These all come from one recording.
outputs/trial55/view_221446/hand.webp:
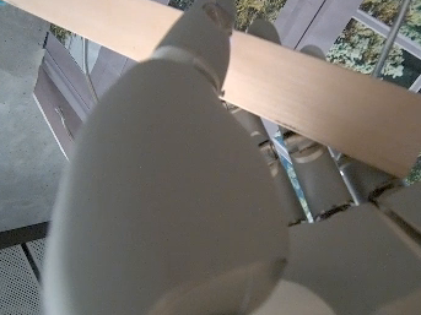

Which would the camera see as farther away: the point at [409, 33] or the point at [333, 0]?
The point at [333, 0].
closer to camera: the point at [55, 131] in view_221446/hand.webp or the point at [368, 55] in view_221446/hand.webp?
The point at [368, 55] in view_221446/hand.webp.
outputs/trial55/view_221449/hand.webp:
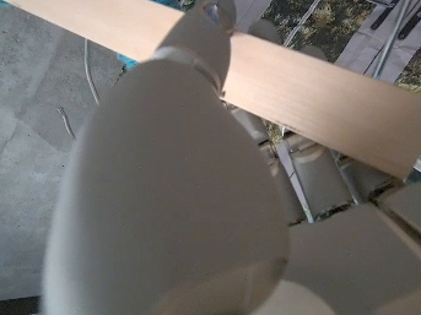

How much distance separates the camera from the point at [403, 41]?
Around 386 millimeters.
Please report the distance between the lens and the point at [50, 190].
Around 1109 millimeters.
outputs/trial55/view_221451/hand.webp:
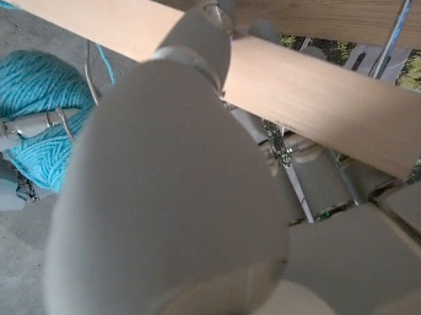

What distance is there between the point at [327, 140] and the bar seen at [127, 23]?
Around 125 millimeters.
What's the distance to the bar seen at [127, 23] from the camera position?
Around 161 millimeters.
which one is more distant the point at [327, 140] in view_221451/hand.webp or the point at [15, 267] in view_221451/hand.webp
The point at [15, 267] in view_221451/hand.webp.
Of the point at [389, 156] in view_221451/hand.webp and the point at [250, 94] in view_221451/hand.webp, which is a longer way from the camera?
The point at [250, 94] in view_221451/hand.webp.
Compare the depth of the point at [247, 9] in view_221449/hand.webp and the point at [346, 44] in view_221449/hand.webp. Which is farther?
The point at [247, 9] in view_221449/hand.webp.
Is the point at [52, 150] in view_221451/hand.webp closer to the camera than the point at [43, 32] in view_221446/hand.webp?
Yes.
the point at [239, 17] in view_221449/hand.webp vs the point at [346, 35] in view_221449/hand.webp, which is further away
The point at [239, 17] in view_221449/hand.webp.
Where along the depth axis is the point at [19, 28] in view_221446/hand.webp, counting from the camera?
Around 864 millimeters.
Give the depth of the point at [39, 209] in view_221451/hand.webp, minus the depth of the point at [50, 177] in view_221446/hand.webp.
-308 millimeters.
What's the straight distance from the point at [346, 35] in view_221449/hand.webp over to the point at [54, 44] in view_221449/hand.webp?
Around 811 millimeters.
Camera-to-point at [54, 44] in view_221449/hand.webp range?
Around 863 millimeters.
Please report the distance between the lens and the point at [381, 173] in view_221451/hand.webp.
Around 107 millimeters.
